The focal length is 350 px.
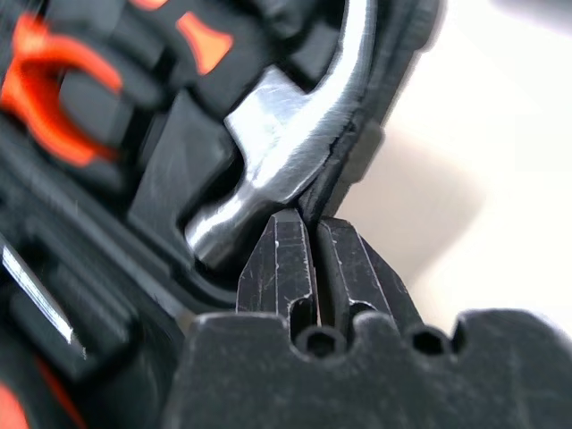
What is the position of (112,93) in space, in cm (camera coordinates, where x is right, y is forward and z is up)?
(-6.8, 13.9, 4.7)

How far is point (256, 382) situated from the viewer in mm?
44

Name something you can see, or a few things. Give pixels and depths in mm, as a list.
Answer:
- hammer (290, 147): 98 mm

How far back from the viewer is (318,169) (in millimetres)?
98

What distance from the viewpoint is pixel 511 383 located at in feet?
0.141

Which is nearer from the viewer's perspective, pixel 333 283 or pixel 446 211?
pixel 333 283

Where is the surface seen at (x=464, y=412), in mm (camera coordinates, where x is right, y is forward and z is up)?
(21, 40, -23)

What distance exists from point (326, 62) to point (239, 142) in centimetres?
3.4

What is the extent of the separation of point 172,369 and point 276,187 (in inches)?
2.60

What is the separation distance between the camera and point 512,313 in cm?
5.3

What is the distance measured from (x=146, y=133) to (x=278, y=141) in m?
0.068

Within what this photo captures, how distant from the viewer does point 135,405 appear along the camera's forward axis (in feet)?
0.375

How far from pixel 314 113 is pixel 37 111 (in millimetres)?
125

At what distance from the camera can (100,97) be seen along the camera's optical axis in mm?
143

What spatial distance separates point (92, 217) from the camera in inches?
5.27

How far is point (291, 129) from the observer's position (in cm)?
9.8

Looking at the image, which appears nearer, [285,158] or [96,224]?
[285,158]

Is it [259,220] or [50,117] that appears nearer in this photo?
[259,220]
